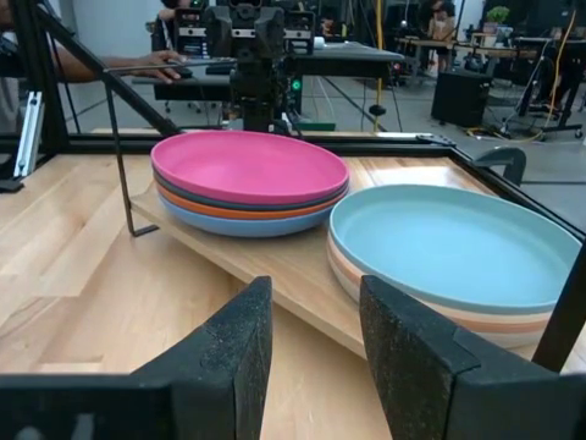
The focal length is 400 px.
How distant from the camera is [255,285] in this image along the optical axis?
3.91 inches

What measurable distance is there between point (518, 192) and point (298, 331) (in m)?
0.43

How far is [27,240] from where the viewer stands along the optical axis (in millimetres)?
427

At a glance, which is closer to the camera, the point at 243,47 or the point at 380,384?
the point at 380,384

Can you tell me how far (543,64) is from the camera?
166.17 inches

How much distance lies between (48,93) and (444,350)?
2.495 ft

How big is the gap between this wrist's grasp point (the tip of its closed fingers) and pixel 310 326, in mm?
227

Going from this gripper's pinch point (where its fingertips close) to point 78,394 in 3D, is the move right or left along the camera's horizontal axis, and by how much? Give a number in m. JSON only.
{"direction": "left", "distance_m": 0.027}

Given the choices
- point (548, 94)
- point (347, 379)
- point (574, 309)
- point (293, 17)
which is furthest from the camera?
point (548, 94)

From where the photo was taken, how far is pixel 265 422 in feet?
0.81

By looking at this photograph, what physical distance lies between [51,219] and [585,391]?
537 millimetres

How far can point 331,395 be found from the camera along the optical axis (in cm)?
26.9

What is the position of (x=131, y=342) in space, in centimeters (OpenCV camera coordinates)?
(-12.5, 9.5, 30.1)

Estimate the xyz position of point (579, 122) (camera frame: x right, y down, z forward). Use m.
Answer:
(3.238, -1.098, 4.537)

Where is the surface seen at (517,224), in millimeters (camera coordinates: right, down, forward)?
(189, 4, 338)

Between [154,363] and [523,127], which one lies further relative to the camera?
[523,127]

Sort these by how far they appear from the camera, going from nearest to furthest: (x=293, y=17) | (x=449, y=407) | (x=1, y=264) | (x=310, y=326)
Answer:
(x=449, y=407) < (x=310, y=326) < (x=1, y=264) < (x=293, y=17)

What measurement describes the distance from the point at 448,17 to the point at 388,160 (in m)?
5.00

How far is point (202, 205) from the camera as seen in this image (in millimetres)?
325

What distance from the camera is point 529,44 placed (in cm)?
419.1

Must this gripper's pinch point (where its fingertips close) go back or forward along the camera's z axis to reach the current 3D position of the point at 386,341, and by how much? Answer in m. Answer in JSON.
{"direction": "back", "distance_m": 0.023}

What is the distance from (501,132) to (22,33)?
4.54 m

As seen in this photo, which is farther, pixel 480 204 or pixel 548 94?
pixel 548 94

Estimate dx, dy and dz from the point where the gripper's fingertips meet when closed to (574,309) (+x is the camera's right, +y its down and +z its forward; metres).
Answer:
(0.099, 0.015, 0.043)

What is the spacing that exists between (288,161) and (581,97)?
5.53 m

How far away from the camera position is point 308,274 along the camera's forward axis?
319 millimetres

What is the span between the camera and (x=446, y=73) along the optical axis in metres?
4.45
